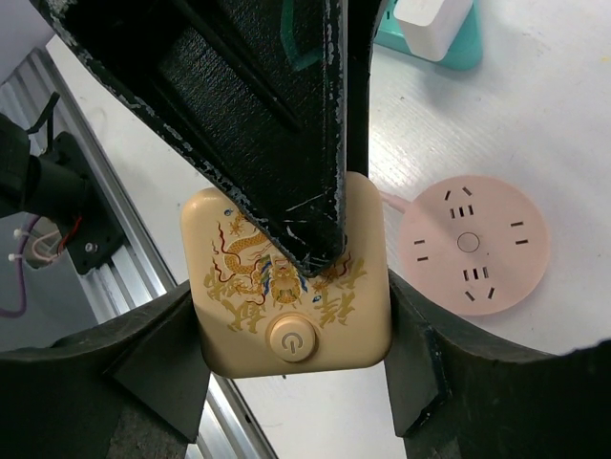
Estimate, in the real 3D scene, the distance from the surface at (368, 218) to the point at (287, 288). -> 29 millimeters
How far is the surface at (368, 218) from where the picture was taken? -> 101 millimeters
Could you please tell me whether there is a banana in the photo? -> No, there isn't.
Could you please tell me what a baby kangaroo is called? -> A joey
Which is farther from the spot the photo was taken from, the point at (287, 288) or the surface at (579, 235)? -> the surface at (579, 235)
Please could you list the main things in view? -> Black gripper, beige decorated object, pink disc, teal and white object, metal rails, wires
camera to the surface at (595, 296) distance pls -> 253 millimeters
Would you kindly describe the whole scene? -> A worn black gripper is over a white surface, with a beige rounded object decorated with a dragon design and a power symbol between its jaws. A pale pink disc with dark marks lies to the right, and part of a teal object with a white block is at the top. Along the left are metal rails, with dark equipment and wires beyond them.
